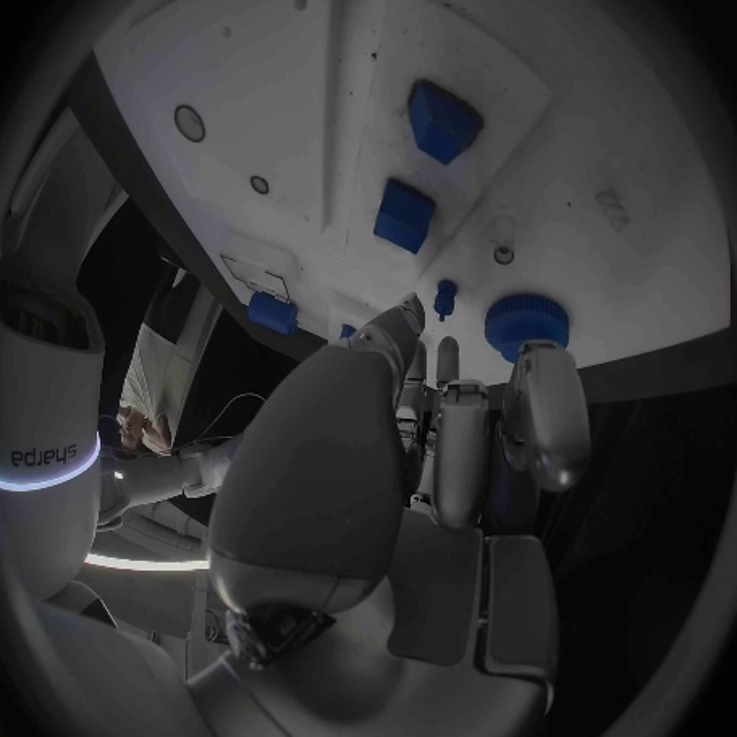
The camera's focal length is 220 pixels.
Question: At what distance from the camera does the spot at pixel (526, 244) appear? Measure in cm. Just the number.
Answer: 8.2

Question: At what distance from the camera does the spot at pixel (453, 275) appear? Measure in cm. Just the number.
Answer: 12.2

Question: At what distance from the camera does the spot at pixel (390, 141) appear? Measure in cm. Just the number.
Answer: 6.3

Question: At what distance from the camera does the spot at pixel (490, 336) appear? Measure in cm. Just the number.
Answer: 13.9

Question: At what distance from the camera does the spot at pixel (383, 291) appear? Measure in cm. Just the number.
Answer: 16.5

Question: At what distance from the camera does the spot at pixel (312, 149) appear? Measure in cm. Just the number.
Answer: 7.5

